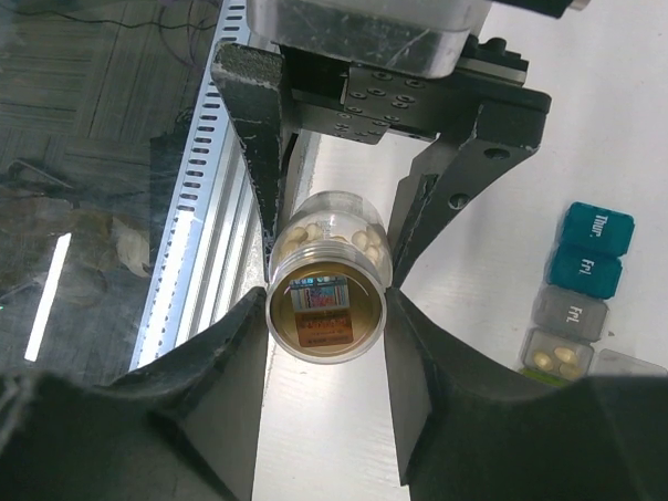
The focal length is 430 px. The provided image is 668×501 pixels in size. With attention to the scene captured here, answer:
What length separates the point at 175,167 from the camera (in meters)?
0.388

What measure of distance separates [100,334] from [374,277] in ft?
1.103

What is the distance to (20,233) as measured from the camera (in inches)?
16.45

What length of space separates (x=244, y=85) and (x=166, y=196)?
11.47 inches

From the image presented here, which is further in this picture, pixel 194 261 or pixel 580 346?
pixel 194 261

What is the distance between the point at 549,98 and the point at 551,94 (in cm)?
23.1

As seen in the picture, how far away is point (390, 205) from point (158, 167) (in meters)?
0.217

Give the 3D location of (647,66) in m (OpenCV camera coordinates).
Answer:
(0.225, -0.132, 0.306)

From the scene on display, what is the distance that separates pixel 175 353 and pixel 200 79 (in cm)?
36.8

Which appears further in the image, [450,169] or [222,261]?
[222,261]

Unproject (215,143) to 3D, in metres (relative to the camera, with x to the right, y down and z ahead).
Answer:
(-0.106, -0.096, 0.382)

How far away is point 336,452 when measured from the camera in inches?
12.51

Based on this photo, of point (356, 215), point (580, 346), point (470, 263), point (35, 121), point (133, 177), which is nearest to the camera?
point (356, 215)

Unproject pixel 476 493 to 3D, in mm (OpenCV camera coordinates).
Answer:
(22, 37, 66)

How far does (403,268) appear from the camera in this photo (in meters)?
0.193

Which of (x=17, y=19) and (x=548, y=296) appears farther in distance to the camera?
(x=17, y=19)

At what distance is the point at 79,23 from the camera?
17.43 inches

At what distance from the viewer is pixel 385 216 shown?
333mm

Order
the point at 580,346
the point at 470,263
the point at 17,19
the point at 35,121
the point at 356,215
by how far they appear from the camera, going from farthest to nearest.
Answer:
the point at 17,19 → the point at 35,121 → the point at 470,263 → the point at 580,346 → the point at 356,215

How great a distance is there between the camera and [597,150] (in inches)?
12.04

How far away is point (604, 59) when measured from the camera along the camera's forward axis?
1.030 ft

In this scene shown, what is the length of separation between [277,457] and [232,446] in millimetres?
265

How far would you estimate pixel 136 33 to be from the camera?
42.3cm
